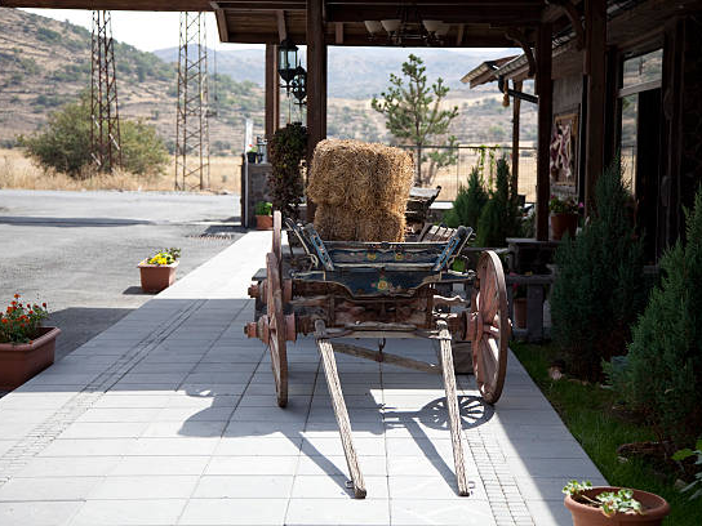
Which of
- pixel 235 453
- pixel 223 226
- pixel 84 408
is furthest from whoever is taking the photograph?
pixel 223 226

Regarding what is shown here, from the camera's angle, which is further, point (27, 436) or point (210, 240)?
point (210, 240)

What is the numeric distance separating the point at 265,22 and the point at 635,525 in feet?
31.9

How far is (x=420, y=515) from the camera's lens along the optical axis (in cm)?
429

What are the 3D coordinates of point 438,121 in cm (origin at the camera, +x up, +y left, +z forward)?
(625, -385, 4004)

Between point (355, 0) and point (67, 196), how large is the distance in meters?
23.2

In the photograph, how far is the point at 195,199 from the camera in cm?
3226

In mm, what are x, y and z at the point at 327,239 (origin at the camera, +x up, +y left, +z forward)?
(200, 200, 7588)

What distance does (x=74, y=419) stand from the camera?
586 cm

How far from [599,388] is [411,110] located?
3390 centimetres

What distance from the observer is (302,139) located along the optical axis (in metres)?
9.73

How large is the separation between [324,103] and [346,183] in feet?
8.57

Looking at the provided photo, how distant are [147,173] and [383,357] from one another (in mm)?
43973

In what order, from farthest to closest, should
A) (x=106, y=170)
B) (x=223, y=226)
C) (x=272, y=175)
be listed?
(x=106, y=170)
(x=223, y=226)
(x=272, y=175)

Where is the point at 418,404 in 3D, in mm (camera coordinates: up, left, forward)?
(-996, -478, 6380)

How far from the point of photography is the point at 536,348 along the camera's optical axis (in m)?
8.24

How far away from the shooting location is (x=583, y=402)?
650 cm

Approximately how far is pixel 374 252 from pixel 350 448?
196 centimetres

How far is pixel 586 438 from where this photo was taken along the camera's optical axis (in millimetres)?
5572

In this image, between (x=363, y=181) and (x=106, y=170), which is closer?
(x=363, y=181)

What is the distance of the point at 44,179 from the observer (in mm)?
38688

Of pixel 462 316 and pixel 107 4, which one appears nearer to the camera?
pixel 462 316

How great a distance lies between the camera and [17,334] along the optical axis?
701cm
